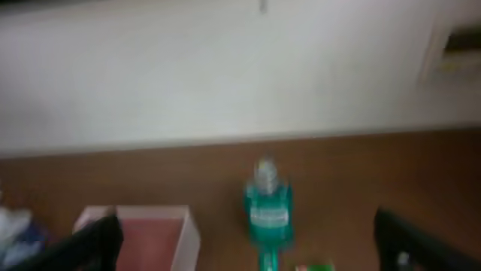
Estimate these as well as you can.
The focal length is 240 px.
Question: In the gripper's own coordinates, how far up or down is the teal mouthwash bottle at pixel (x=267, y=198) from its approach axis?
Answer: In the gripper's own frame, the vertical correction needed to align with the teal mouthwash bottle at pixel (x=267, y=198) is 160 millimetres down.

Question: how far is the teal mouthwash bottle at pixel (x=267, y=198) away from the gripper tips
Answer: About 269 millimetres from the teal mouthwash bottle at pixel (x=267, y=198).

